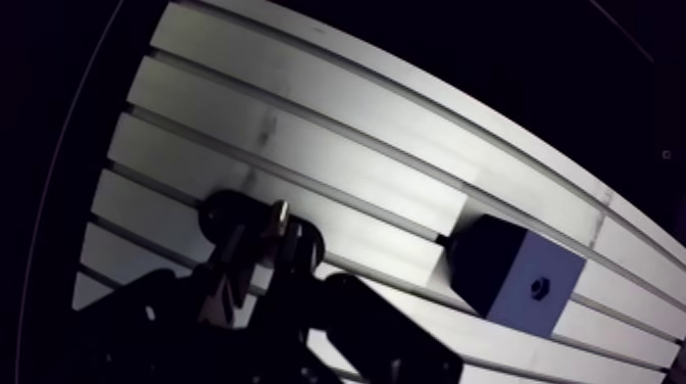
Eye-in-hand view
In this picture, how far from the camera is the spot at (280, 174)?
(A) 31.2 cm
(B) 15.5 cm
A

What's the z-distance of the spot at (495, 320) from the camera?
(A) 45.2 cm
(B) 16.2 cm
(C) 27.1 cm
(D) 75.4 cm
C

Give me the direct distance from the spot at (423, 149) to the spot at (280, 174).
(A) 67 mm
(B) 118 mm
B

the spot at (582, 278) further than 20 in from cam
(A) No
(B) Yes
A

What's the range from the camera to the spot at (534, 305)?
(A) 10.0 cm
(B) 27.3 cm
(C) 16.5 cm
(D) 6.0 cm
B

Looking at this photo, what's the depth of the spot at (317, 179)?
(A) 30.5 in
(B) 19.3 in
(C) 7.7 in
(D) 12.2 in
D

